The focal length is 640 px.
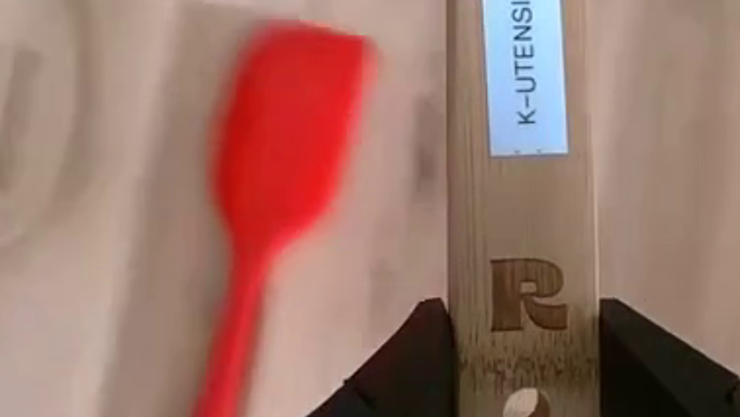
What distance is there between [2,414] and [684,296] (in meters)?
0.206

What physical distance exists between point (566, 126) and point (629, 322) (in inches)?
1.22

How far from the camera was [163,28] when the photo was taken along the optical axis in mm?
206

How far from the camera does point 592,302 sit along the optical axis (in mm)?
93

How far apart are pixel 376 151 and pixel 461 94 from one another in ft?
0.322

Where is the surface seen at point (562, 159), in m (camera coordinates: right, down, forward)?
(0.029, -0.007, 0.093)

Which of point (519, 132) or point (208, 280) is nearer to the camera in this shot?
point (519, 132)

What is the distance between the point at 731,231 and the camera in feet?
0.578

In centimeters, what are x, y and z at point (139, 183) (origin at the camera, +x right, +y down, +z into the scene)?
(-6.8, -0.8, 20.3)

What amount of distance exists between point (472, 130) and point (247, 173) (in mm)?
113

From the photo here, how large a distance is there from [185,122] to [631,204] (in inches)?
5.40

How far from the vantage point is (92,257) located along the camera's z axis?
204 millimetres

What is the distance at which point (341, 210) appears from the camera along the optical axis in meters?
0.194

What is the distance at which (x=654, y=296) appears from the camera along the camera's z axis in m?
0.178

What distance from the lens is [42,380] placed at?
0.669 ft

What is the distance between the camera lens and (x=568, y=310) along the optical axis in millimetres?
93

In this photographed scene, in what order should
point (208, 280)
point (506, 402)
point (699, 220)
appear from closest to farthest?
point (506, 402) < point (699, 220) < point (208, 280)

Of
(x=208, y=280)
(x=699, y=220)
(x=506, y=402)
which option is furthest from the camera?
(x=208, y=280)

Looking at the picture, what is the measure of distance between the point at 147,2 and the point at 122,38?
1.3 cm

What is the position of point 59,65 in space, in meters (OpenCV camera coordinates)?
(-0.093, -0.043, 0.208)

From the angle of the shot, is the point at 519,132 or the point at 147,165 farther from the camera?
the point at 147,165

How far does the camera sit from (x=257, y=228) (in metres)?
0.194

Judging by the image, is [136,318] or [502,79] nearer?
[502,79]
